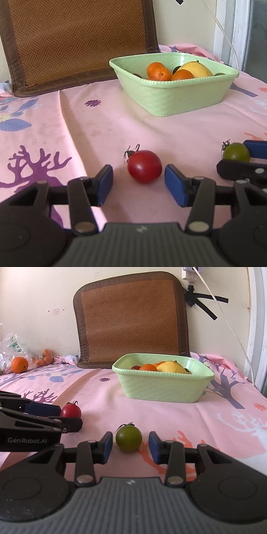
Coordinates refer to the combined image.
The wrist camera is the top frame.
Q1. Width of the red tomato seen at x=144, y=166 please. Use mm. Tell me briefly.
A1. Around 27 mm across.

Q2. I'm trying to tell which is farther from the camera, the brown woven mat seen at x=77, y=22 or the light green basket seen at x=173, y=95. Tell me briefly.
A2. The farther one is the brown woven mat.

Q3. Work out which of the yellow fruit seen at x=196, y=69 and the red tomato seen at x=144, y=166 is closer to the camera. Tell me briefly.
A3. Pretty sure it's the red tomato.

